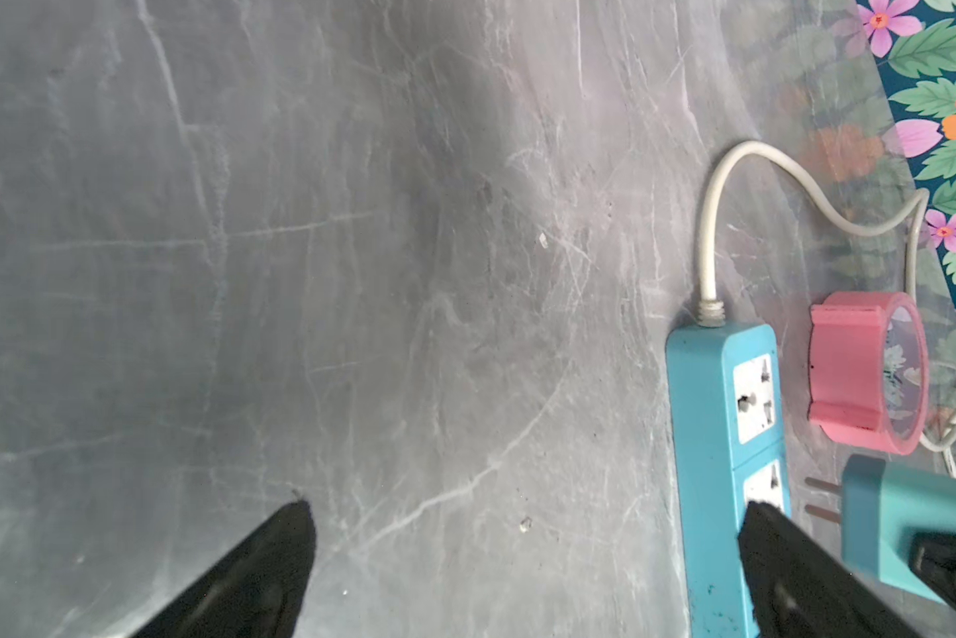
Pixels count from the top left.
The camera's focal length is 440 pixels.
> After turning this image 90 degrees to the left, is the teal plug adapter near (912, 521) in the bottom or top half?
top
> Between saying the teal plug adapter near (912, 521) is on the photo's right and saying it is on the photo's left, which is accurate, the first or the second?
the first
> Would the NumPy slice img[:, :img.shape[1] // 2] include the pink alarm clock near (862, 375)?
no
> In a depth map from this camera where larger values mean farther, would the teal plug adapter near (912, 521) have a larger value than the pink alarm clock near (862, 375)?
no
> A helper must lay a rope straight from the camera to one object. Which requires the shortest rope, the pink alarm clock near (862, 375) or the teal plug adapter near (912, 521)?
the teal plug adapter
